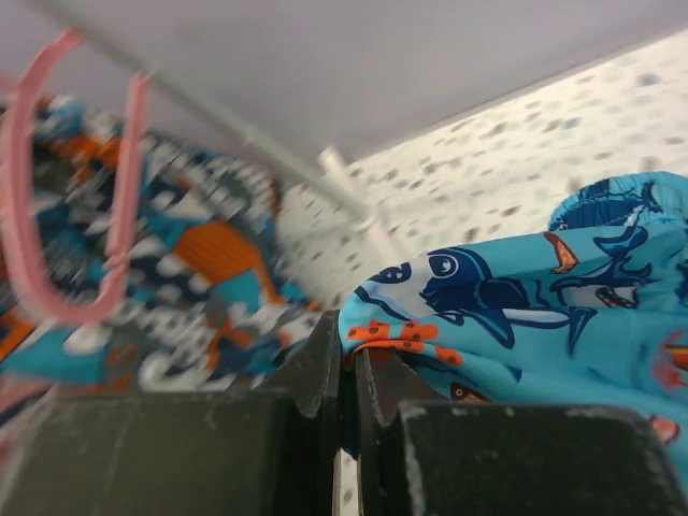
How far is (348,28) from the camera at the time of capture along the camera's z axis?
0.539 meters

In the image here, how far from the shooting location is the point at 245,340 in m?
0.461

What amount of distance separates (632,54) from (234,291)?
0.588 metres

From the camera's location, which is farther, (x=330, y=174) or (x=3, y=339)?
(x=330, y=174)

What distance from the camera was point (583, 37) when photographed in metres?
0.532

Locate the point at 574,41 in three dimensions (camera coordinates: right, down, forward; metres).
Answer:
(0.286, -0.287, 0.538)

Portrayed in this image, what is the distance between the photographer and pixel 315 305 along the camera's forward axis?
1.889 feet

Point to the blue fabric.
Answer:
(527,302)

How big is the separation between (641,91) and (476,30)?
0.691 ft

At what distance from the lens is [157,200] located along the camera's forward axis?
1.779 ft

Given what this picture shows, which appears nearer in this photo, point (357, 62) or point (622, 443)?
point (622, 443)

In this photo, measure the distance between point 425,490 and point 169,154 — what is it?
0.688m

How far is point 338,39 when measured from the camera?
55.4cm

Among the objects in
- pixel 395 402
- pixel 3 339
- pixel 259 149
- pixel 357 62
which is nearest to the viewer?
pixel 395 402

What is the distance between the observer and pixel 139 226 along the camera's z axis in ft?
1.587

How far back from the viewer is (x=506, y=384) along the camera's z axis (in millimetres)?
112

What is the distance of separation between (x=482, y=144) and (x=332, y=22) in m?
0.263

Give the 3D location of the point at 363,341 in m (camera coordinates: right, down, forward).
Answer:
(0.003, 0.019, 0.107)
